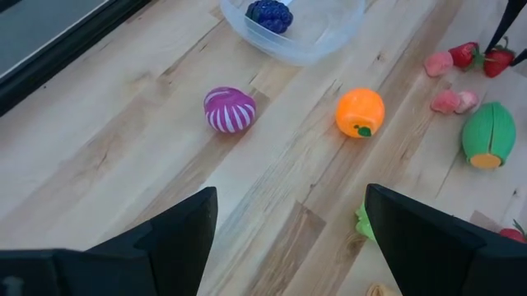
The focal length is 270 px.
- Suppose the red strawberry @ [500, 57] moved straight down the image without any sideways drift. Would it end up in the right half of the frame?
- yes
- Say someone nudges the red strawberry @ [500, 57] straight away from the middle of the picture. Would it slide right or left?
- right
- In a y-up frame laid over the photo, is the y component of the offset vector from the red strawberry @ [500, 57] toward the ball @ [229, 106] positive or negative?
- negative
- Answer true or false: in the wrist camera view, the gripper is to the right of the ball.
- true
